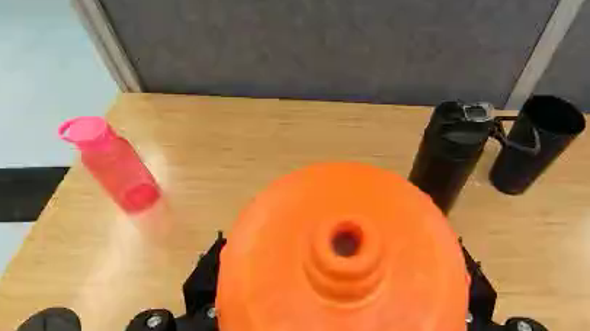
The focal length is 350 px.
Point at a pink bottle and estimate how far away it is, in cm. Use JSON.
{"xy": [108, 154], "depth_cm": 48.9}
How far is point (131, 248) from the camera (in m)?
0.551
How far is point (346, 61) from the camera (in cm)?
72.0
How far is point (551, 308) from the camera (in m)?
0.508
